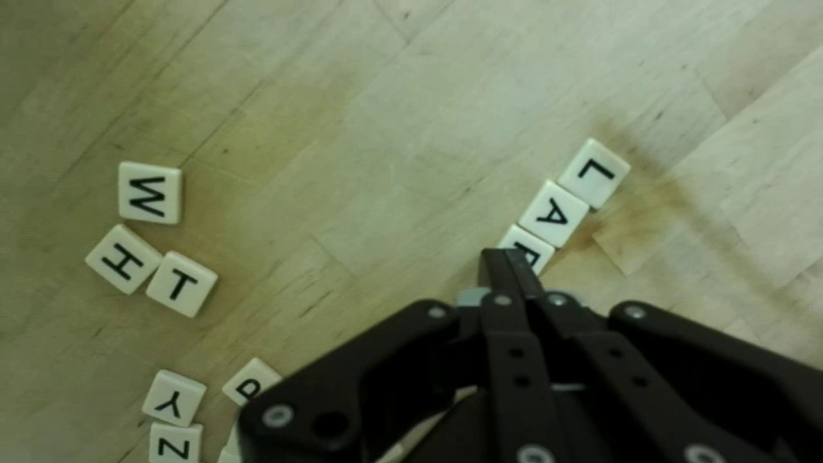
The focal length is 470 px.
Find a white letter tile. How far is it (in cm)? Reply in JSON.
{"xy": [542, 250], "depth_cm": 17.1}
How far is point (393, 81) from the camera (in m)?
0.154
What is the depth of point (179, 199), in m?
0.158
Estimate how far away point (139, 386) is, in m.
0.182
